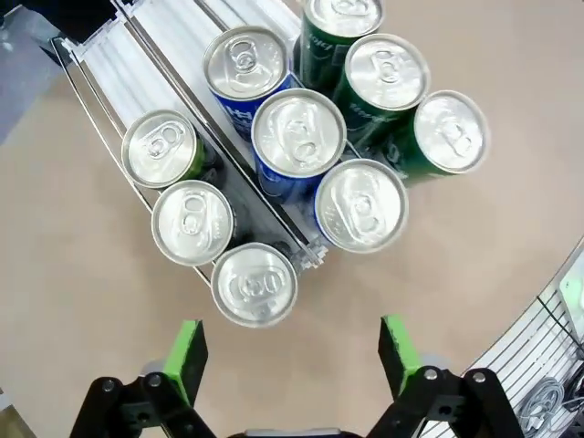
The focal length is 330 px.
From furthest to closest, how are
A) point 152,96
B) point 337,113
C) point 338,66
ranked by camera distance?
point 152,96 > point 338,66 > point 337,113

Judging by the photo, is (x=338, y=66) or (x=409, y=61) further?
(x=338, y=66)

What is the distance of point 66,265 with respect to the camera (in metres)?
0.315

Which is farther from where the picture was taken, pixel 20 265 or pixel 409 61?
pixel 20 265

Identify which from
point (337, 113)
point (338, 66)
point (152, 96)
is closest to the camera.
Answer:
point (337, 113)

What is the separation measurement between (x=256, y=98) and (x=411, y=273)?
0.240 m

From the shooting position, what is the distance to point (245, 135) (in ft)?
0.859

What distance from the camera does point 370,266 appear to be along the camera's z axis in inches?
12.66

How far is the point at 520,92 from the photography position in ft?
1.055

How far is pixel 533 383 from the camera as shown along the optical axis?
462 mm

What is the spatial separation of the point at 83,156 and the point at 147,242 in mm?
129

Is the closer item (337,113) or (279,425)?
(337,113)

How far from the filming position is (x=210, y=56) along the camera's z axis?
0.580 ft

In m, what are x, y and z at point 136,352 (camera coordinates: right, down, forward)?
(-0.176, 0.148, 0.318)

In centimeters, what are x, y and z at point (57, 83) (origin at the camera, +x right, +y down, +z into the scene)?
(-29.8, -17.4, 31.2)

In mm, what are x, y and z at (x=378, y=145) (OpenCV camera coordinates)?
(67, -59, 248)

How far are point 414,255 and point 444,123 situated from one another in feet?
0.581

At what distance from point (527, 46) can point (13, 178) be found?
0.712 meters

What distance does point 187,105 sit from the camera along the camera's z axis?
311 millimetres

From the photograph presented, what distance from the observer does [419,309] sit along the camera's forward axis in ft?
1.060

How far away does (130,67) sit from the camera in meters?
0.307

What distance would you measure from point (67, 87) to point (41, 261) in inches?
8.52

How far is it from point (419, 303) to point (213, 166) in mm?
255
